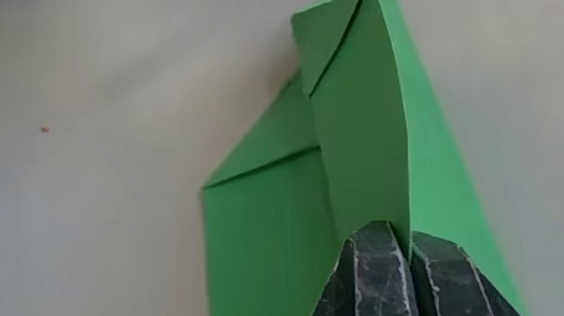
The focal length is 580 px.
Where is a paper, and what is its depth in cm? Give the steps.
Location: (312, 150)
Edge pixels: (208, 253), (457, 151)
Apparent size = √((457 − 208)² + (253 − 151)²) = 269 px
Real size ≈ 6.9 cm
Distance from the camera = focal length × real size / apparent size = 580 × 6.9 / 269 = 14.9 cm
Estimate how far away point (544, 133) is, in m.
0.14
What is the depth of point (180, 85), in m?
0.19
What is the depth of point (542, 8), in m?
0.16
